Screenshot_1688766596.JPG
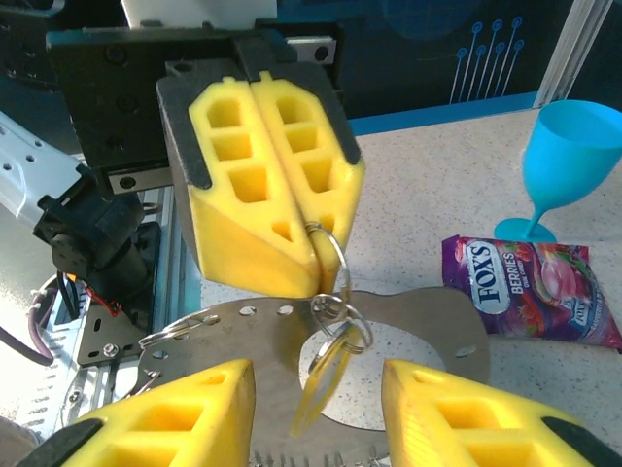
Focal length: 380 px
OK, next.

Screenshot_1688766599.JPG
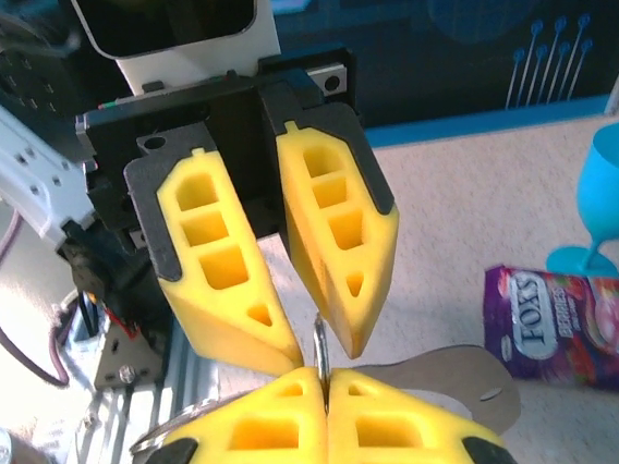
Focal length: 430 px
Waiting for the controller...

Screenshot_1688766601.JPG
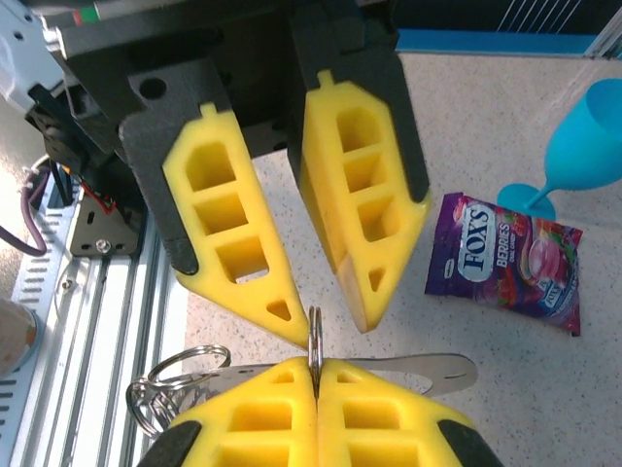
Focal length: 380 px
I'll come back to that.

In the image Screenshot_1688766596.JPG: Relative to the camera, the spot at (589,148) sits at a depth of 13.1 inches.
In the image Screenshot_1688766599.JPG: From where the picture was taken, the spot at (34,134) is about 14.5 inches away.
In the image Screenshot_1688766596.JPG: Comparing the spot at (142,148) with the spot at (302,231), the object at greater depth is the spot at (142,148).
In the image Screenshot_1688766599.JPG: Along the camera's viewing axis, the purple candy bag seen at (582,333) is 15.0 inches out.
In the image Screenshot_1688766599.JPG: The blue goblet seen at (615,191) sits 13.6 inches from the camera.
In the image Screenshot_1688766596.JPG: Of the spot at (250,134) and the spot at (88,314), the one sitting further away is the spot at (88,314).
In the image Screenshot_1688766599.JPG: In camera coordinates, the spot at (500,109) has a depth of 28.8 inches.
